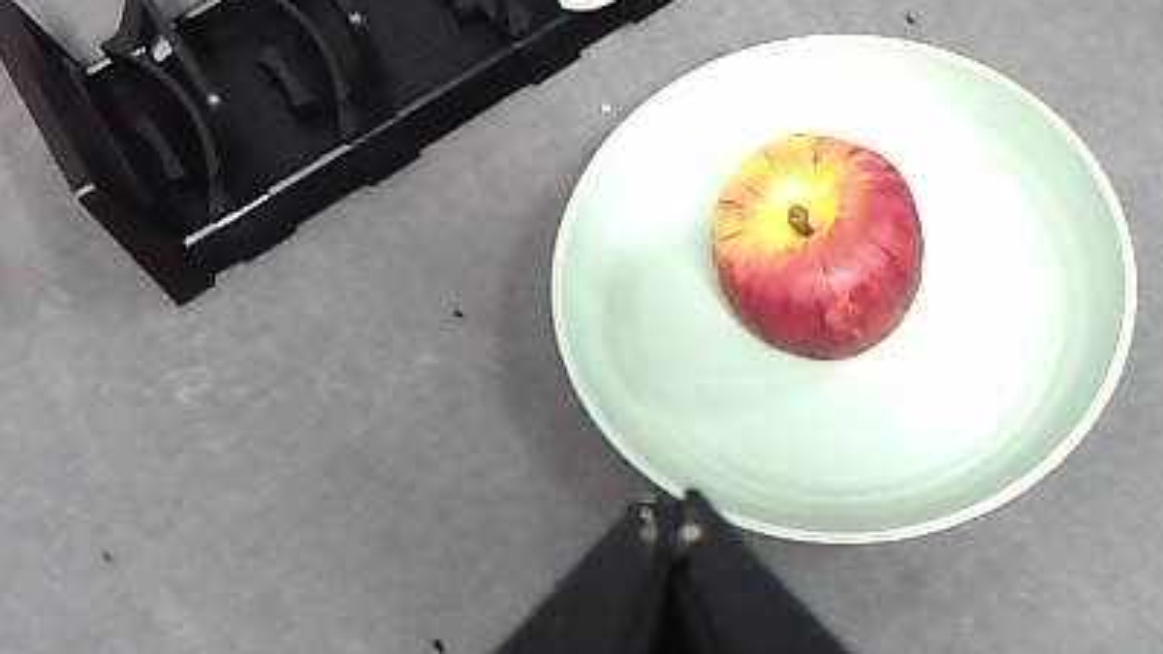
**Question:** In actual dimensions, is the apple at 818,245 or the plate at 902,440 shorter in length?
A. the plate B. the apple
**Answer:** B. the apple

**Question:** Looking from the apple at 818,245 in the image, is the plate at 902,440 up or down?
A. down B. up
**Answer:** A. down

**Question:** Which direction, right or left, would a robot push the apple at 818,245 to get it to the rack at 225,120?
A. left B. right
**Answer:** A. left

